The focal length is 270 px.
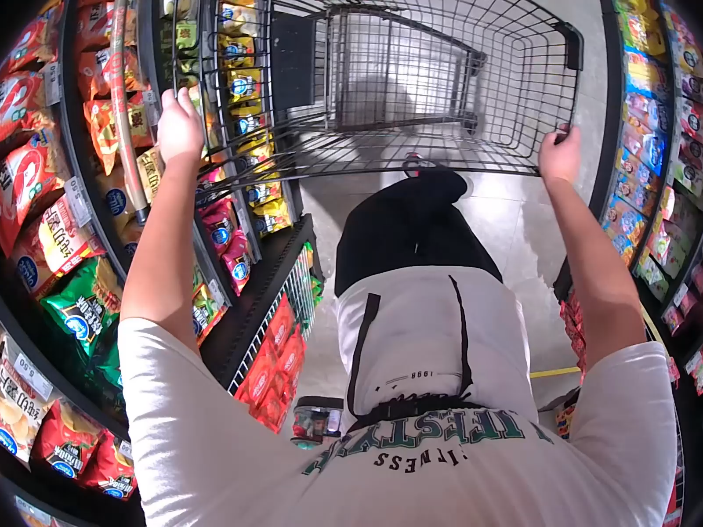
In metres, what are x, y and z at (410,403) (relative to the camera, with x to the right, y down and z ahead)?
(0.076, 0.182, 0.312)

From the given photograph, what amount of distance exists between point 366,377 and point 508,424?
0.219m

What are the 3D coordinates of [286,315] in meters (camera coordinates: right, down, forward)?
(-0.227, 0.180, 0.910)

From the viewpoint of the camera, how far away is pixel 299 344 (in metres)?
1.039

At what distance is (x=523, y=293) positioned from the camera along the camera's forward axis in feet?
4.334

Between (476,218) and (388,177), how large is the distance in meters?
0.441

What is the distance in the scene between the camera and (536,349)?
151.3cm

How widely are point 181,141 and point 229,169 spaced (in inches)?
18.96

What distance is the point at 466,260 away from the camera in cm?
56.1

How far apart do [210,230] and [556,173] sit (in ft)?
2.731

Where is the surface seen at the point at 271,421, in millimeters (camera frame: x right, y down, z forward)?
(-270, 522, 759)

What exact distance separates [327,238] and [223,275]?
70.2 cm

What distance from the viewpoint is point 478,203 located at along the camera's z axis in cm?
110.8

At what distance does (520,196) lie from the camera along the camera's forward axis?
107.1cm

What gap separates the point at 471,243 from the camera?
2.063 ft

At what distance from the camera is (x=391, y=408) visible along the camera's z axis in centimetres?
31.5

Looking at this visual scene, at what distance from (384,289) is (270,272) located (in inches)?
22.73

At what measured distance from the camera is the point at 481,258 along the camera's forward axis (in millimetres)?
585
